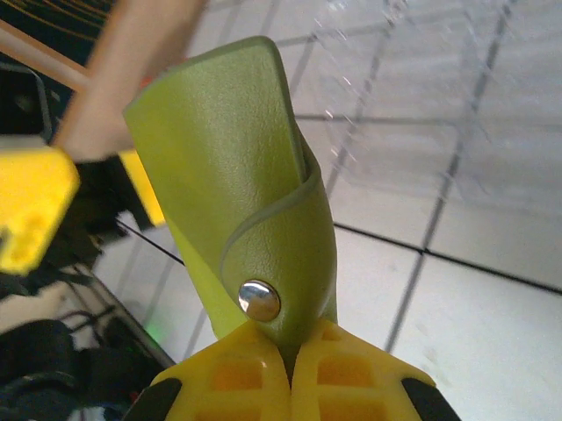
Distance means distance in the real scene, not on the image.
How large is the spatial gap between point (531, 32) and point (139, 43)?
611 mm

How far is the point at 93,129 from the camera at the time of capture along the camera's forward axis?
608 millimetres

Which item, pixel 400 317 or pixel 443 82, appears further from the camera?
pixel 443 82

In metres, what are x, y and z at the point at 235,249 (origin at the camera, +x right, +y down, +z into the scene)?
(-0.010, 0.008, 0.078)

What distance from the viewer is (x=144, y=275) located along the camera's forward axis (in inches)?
18.65

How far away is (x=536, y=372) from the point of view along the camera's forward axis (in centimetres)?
18.8

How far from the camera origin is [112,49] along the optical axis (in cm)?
60.3

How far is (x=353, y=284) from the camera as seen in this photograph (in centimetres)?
27.3

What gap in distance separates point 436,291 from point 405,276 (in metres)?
0.02

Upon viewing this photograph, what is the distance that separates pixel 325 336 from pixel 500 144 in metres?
0.22

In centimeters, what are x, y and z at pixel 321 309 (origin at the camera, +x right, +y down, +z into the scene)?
(1.0, 2.2, 8.2)

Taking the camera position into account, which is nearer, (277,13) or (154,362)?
(154,362)

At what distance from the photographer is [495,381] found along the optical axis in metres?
0.20

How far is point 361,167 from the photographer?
301 millimetres

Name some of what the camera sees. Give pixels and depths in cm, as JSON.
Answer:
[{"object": "metal snap stud", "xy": [258, 299], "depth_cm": 7.7}]

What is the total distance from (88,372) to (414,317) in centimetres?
32.5

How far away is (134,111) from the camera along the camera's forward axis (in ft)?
0.32

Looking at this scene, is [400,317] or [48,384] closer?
[400,317]
